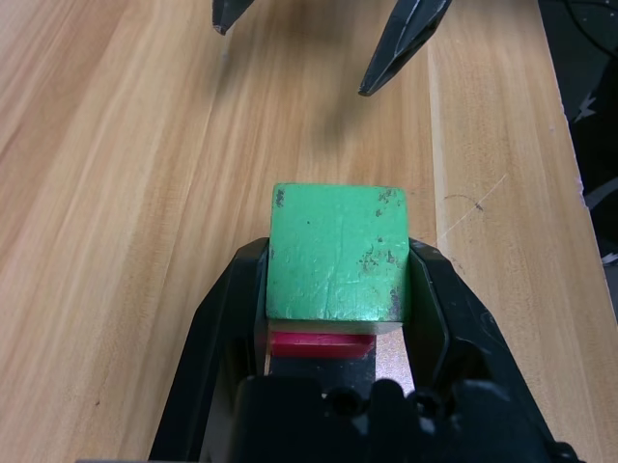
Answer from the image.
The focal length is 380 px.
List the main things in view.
Green block, black gripper, red piece, wooden surface, black pointed tips
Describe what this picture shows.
A black gripper holds a green block above a light wooden surface, with the tips of another black tool visible at the top.
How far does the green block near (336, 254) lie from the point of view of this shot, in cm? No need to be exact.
11
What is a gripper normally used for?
It is used to grasp and hold objects.
